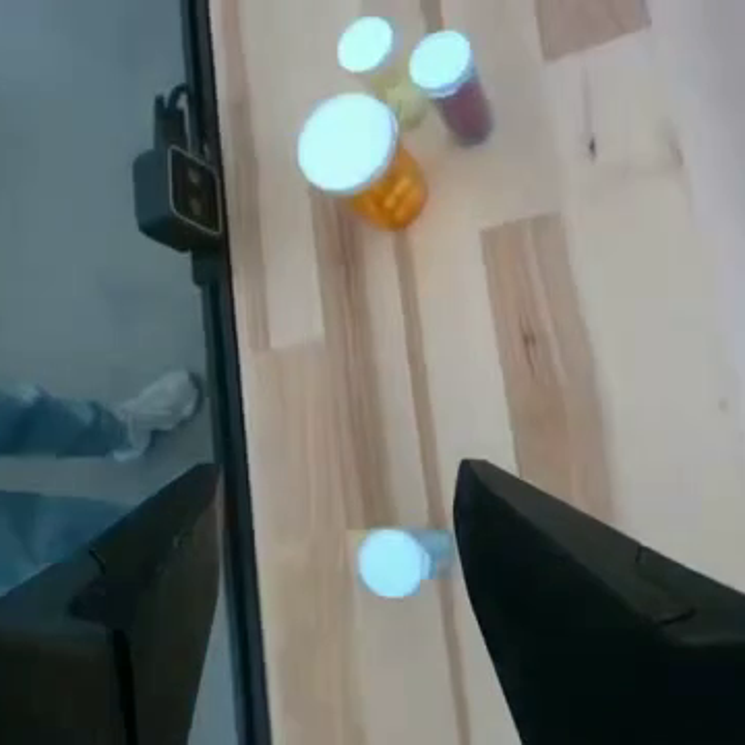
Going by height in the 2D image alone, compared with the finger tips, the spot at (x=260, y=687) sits lower.
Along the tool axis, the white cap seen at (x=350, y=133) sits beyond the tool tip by 215 millimeters.
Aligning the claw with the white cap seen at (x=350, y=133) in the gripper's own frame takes 19 millimeters to the right and 51 millimeters up.
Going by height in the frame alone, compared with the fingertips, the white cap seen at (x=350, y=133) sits higher.
